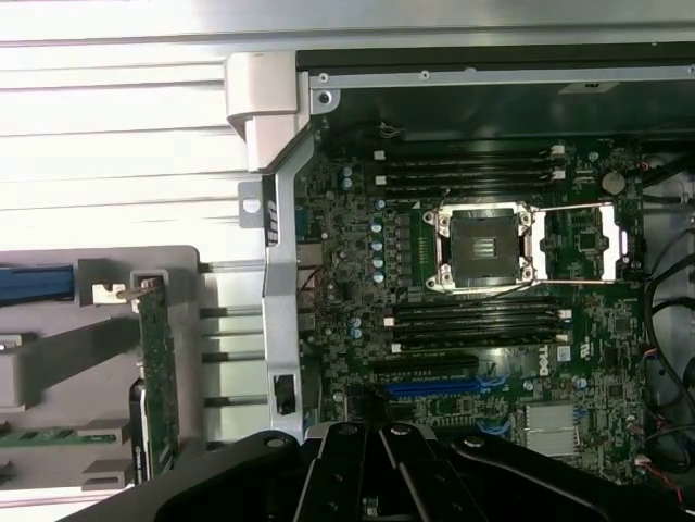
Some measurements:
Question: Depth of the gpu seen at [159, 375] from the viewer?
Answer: 31.6cm

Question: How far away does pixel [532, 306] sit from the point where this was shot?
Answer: 36.2cm

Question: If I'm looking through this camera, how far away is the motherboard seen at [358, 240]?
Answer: 35.8cm

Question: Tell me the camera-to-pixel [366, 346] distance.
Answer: 36.2cm

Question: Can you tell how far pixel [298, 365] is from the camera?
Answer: 21.1cm

